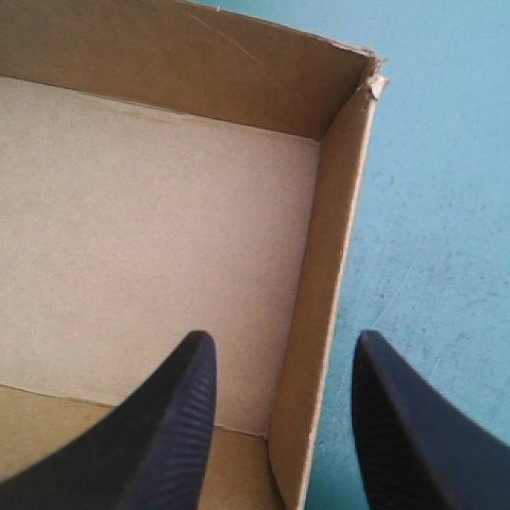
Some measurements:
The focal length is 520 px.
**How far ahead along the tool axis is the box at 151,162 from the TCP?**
About 0.191 m along the axis.

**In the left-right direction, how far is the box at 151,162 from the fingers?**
0.073 m to the left, roughly.

